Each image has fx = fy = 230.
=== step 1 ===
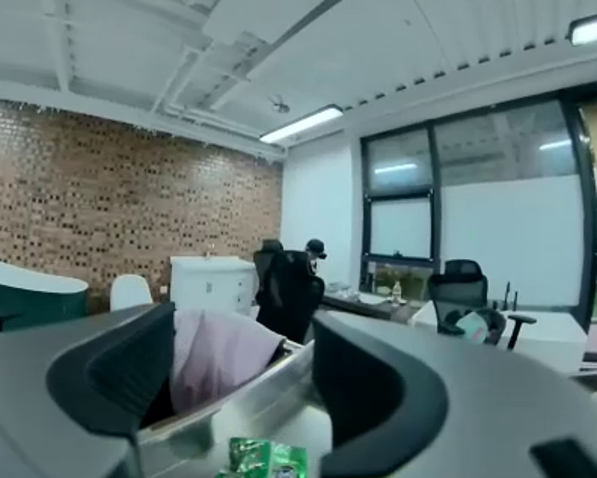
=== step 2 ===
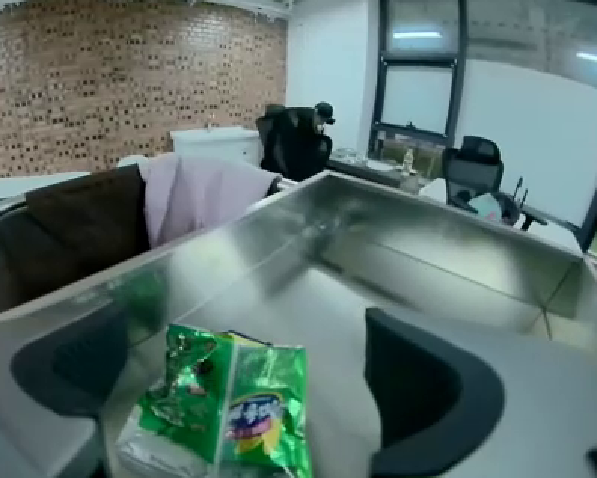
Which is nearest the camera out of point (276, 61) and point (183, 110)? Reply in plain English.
The nearer one is point (183, 110).
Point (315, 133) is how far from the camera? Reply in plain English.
That's 1.22 metres.
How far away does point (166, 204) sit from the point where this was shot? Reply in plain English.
Close to 0.40 metres.
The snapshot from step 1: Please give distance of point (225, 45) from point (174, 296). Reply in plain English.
Just about 2.95 metres.
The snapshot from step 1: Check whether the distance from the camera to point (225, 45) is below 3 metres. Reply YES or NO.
YES
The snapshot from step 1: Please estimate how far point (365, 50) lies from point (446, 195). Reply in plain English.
Best guess: 1.79 metres.
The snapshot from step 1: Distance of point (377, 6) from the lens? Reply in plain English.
About 1.22 metres from the camera.
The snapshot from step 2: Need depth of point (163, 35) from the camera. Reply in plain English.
1.65 metres or so.
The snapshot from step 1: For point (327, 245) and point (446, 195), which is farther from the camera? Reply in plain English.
My answer is point (327, 245).
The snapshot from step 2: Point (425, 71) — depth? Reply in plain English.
About 2.03 metres from the camera.
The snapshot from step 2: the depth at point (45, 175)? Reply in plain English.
It's 1.55 metres away.
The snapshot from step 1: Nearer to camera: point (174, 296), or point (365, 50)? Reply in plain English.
I'd say point (365, 50).
